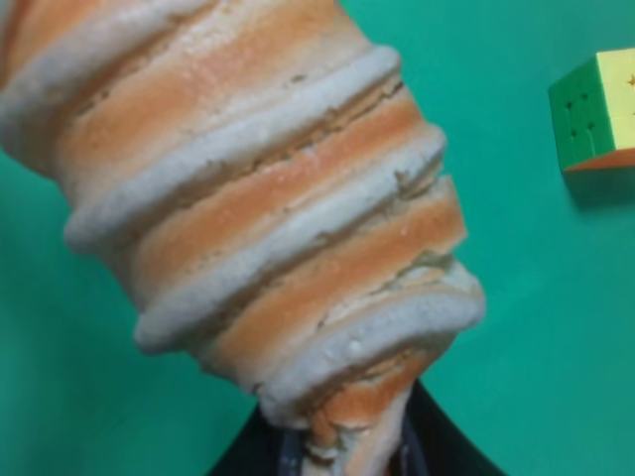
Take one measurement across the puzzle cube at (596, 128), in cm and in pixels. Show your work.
Physical size ≈ 6.7 cm
Edge pixels: (591, 60), (599, 167)
Size in pixels = √((599 − 591)² + (167 − 60)²) = 107 px
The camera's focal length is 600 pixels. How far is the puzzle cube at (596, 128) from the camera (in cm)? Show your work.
Depth = focal length × physical size / size in pixels = 600 × 6.7 / 107 = 37.6 cm
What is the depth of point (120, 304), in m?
0.332
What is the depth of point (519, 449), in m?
0.370
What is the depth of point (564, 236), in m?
0.392
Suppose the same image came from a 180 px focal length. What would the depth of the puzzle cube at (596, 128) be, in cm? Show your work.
Depth = focal length × physical size / size in pixels = 180 × 6.7 / 107 = 11.3 cm
